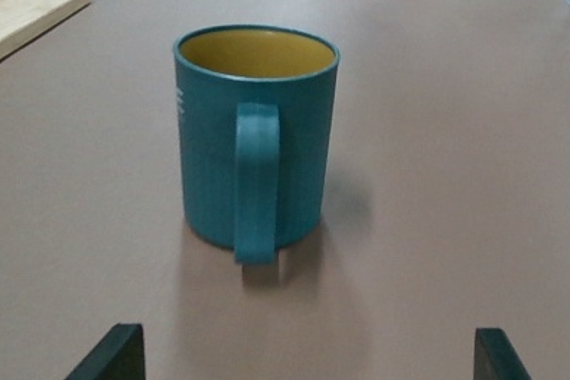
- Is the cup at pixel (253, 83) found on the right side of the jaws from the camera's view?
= No.
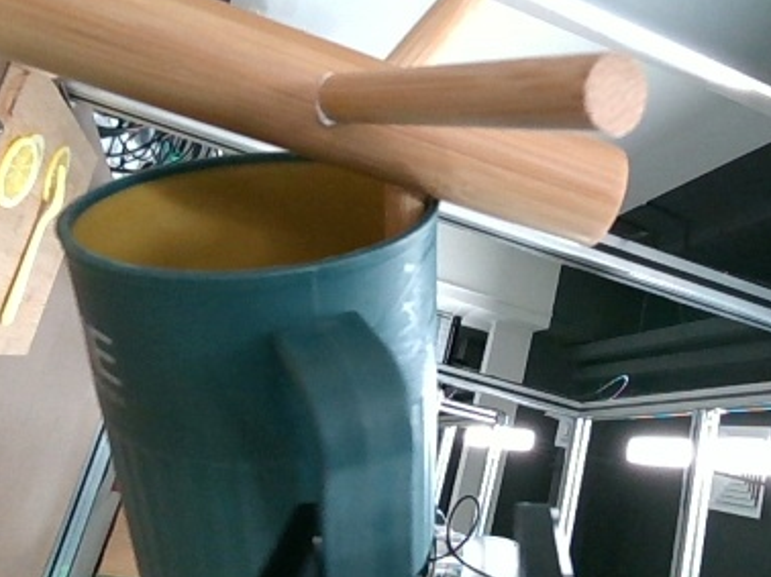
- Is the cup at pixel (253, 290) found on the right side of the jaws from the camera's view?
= No.
